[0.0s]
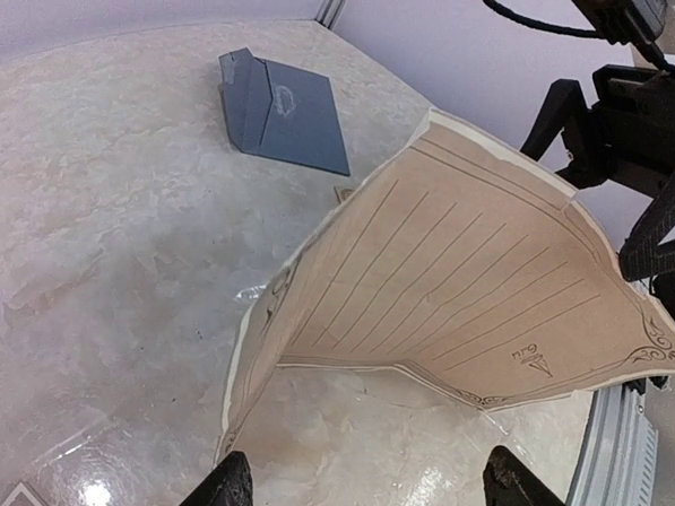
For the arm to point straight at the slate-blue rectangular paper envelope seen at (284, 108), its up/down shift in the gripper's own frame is 6.9 centimetres up.
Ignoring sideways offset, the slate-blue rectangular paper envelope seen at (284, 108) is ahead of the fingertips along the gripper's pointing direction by 39.1 centimetres.
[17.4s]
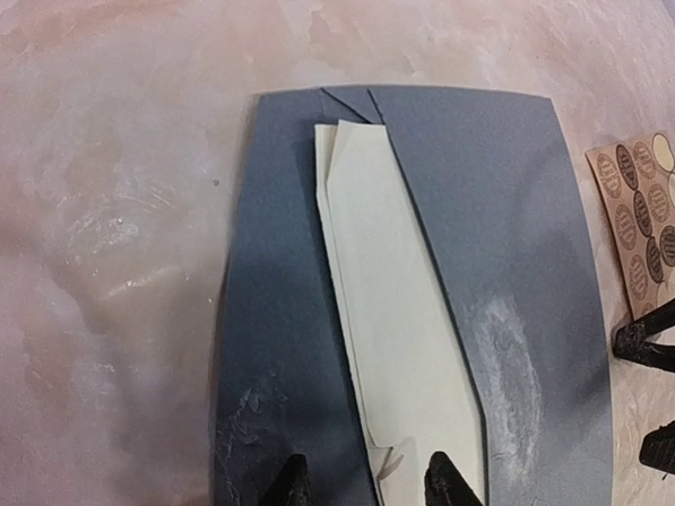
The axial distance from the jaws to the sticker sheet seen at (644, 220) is 11.9 centimetres.
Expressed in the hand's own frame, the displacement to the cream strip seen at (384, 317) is 0.5 centimetres right, 2.6 centimetres up and 3.3 centimetres forward.
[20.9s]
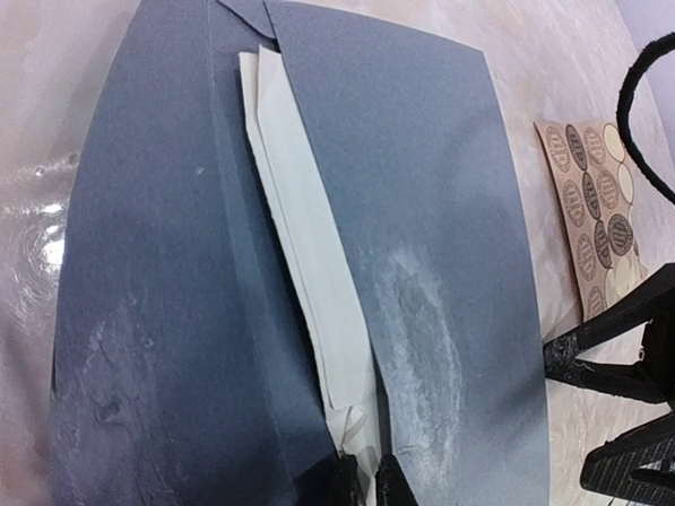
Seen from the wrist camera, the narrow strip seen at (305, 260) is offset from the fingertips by 1.4 centimetres left.
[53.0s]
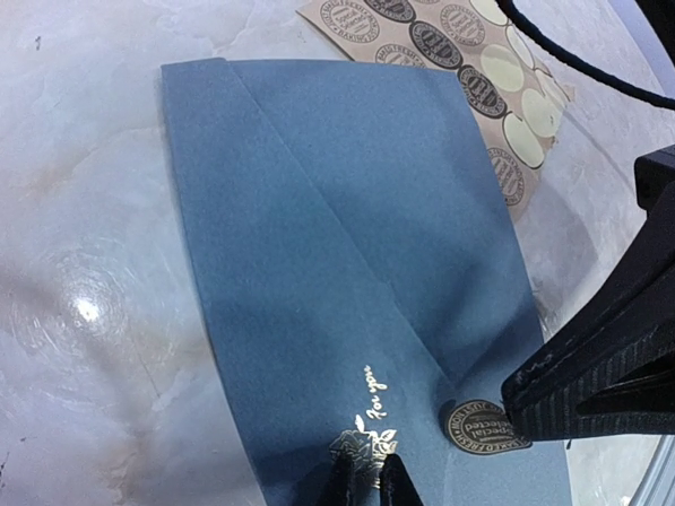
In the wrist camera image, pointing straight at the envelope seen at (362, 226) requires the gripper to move up.
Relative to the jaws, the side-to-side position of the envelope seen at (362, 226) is 0.1 centimetres left.
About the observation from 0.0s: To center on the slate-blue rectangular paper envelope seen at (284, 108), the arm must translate left.
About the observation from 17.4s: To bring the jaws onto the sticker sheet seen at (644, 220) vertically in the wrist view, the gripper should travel 3.1 centimetres up.
